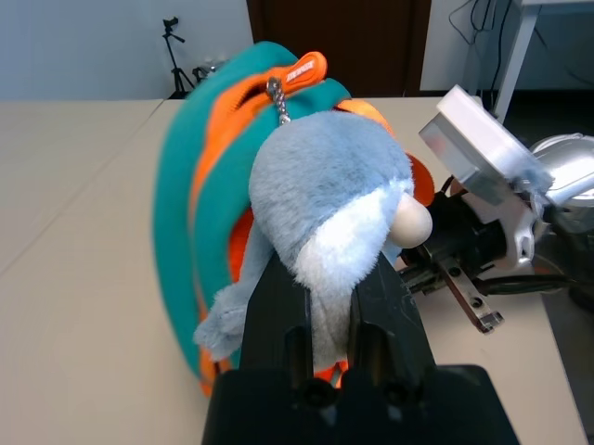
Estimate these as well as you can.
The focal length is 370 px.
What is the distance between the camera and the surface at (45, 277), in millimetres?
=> The depth is 415 millimetres.
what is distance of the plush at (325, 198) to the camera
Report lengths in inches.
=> Estimated at 4.0 inches.
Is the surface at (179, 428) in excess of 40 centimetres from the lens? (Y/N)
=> N
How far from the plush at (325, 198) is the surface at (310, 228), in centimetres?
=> Looks like 0.9 centimetres.
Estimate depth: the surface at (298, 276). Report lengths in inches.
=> Its depth is about 3.9 inches.
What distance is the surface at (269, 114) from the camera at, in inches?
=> Close to 6.7 inches.
